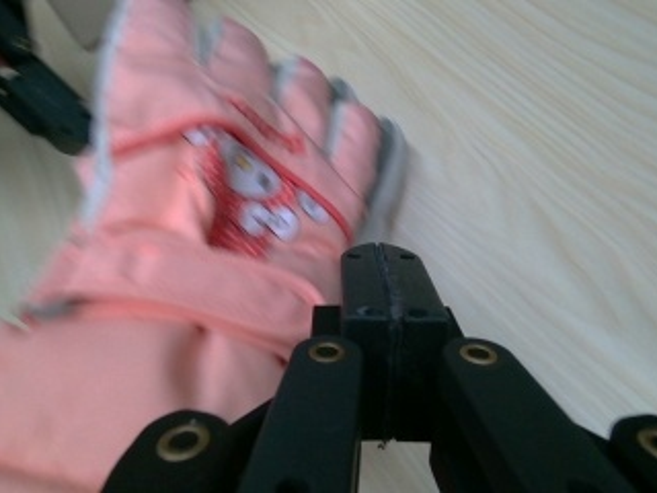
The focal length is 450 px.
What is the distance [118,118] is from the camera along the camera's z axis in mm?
167

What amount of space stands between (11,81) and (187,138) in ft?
0.31

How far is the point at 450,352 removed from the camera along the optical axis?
70 millimetres

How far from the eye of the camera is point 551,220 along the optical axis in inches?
8.32

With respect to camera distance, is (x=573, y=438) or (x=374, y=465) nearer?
(x=573, y=438)

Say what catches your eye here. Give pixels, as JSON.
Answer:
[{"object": "glove", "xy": [206, 237]}]

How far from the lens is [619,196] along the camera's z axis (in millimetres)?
213

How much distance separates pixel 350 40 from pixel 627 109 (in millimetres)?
164

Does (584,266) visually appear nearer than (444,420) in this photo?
No

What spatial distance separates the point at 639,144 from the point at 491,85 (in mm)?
82

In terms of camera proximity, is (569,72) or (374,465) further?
(569,72)

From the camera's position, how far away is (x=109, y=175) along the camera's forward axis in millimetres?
162

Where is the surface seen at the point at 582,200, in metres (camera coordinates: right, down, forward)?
(0.123, -0.022, 0.214)

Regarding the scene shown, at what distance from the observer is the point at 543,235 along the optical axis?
208mm

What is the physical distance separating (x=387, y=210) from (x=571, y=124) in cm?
11.2

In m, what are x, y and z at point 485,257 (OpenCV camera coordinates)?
(0.073, 0.005, 0.207)

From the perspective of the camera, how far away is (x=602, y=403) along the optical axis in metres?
0.17

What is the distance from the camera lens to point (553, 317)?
0.19 metres
